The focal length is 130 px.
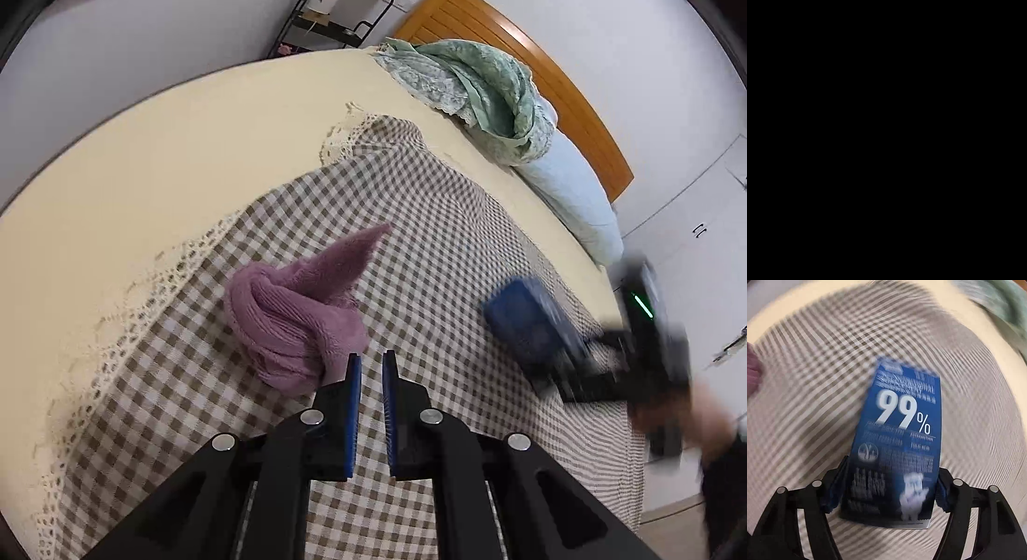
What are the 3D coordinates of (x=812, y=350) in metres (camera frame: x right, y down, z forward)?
(-0.104, -0.097, 0.146)

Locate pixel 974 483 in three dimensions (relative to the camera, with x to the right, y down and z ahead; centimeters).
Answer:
(14.6, 10.4, 16.6)

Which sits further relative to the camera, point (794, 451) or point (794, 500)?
point (794, 451)

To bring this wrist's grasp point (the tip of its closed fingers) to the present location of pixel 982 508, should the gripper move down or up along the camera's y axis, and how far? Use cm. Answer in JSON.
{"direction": "down", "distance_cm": 1.9}

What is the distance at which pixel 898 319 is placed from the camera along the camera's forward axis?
175 mm

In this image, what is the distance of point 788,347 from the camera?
13.8 cm

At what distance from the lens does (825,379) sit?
0.144 metres

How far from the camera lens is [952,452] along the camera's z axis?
0.538 ft

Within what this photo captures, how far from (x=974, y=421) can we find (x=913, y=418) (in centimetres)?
13.6

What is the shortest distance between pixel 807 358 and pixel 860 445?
0.467 feet

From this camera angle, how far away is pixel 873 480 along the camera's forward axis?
0.092 m

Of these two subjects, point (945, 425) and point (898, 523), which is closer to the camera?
point (898, 523)

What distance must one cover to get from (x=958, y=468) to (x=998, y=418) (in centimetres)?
15.0

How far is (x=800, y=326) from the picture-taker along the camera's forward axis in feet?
0.461

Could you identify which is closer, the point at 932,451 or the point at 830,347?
the point at 932,451

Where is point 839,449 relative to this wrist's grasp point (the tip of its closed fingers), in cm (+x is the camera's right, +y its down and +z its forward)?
(-5.4, -0.7, 0.8)

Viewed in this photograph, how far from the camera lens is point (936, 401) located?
0.126m

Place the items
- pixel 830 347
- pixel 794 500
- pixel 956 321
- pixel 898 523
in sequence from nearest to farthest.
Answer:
pixel 794 500
pixel 898 523
pixel 830 347
pixel 956 321

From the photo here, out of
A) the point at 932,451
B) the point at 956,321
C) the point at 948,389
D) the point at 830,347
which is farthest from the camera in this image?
the point at 956,321

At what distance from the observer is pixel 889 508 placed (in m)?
0.084

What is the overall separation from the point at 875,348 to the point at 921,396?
0.317 ft

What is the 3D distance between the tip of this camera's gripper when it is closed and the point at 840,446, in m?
0.055

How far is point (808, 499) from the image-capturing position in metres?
0.059

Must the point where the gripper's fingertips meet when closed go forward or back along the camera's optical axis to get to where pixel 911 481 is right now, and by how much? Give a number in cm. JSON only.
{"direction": "back", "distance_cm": 3.4}

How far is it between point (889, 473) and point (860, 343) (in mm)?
165

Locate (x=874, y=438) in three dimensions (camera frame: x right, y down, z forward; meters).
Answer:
(-0.010, 0.014, 0.104)

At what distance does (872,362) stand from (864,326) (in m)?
0.072
